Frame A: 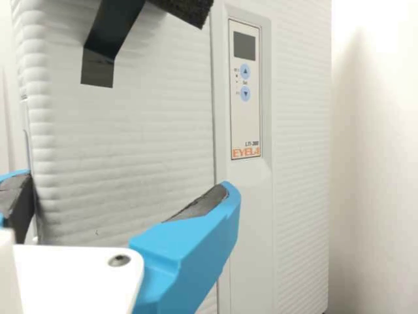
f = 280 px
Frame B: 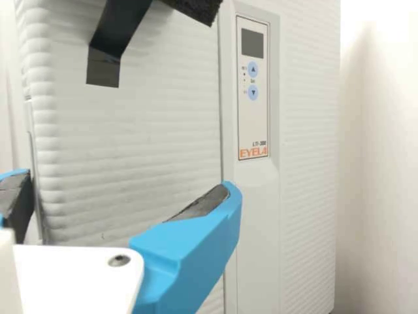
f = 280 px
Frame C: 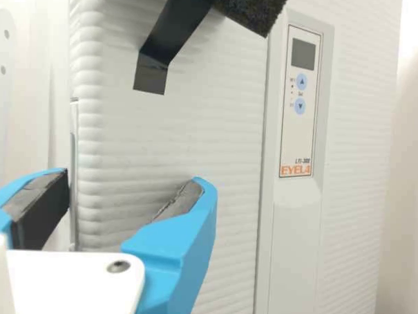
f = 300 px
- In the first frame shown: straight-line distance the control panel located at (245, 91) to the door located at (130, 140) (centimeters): 8
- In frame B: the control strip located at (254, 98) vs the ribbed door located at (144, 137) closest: ribbed door
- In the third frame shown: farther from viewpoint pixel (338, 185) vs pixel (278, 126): pixel (338, 185)
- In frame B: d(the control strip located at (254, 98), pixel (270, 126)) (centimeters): 2
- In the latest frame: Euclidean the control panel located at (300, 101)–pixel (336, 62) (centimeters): 4
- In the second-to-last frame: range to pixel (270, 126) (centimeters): 18
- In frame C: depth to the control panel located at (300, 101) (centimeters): 17
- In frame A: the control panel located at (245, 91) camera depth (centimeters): 18
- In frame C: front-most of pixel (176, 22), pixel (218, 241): pixel (176, 22)
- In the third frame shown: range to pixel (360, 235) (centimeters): 21
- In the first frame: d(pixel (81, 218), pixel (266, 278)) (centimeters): 13
